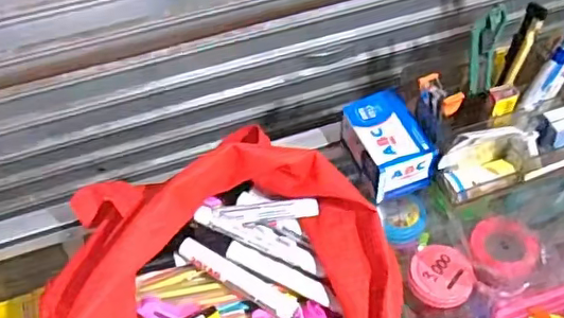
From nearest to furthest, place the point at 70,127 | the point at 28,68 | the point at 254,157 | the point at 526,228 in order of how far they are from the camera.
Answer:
the point at 254,157 < the point at 526,228 < the point at 28,68 < the point at 70,127

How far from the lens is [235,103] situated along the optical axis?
1.053 m

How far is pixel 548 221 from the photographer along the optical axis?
2.170 ft

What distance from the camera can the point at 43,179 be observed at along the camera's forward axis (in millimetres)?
1038

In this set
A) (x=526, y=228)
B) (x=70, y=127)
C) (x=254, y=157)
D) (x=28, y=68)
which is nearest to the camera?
(x=254, y=157)

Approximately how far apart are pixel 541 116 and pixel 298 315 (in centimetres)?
30.2

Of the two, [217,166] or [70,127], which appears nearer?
[217,166]

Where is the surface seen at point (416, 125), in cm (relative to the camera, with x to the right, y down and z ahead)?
(12.9, -3.2, 57.4)

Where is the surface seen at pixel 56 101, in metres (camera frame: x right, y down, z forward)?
(-0.350, -0.090, 0.929)

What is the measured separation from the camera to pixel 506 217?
26.17 inches

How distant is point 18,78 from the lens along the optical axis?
34.04 inches

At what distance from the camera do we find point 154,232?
1.440ft

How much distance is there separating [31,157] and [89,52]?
0.230m

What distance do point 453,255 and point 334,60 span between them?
1.624 feet

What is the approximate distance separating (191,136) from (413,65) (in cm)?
43.0

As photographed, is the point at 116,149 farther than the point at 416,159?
Yes

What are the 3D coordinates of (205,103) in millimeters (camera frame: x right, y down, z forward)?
(-132, -96, 1029)

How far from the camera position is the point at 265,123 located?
118.3 cm

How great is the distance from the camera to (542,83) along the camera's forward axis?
1.827 feet

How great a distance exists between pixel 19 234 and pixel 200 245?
22.5cm

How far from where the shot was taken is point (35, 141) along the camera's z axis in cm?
97.1

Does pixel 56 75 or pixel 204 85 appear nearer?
pixel 56 75

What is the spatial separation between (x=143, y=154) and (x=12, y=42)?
12.99 inches
